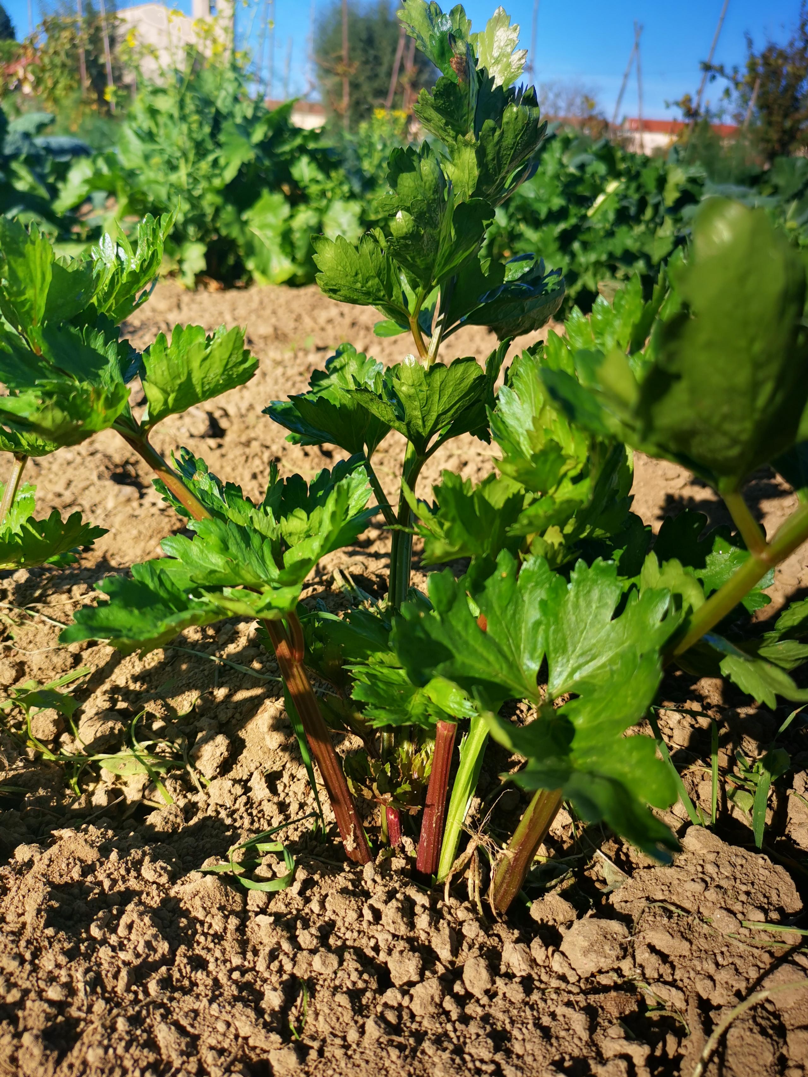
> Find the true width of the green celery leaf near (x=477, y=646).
7 centimetres
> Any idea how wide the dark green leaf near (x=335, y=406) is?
6 centimetres
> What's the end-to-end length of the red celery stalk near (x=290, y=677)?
21 centimetres
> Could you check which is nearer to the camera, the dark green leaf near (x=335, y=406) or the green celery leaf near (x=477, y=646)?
the green celery leaf
